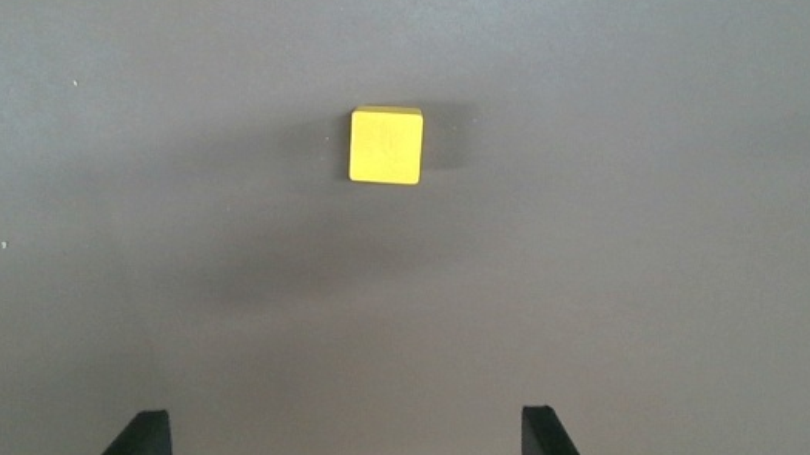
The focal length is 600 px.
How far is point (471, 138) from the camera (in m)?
0.467
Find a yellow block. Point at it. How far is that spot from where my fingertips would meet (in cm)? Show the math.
Where the fingertips would meet: pixel (347, 418), depth ≈ 16.4 cm
Yellow block: pixel (388, 133), depth ≈ 43.1 cm
Forward = object depth - fingertip depth = 43.1 - 16.4 = 26.7 cm
Right of the fingertips ≈ 1.2 cm
Down from the fingertips ≈ -10.9 cm
Total distance = sqrt(forward^2 + right^2 + down^2) = sqrt(26.7^2 + 1.2^2 + (-10.9)^2) = 28.9 cm
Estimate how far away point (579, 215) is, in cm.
47.9
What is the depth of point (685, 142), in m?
0.463
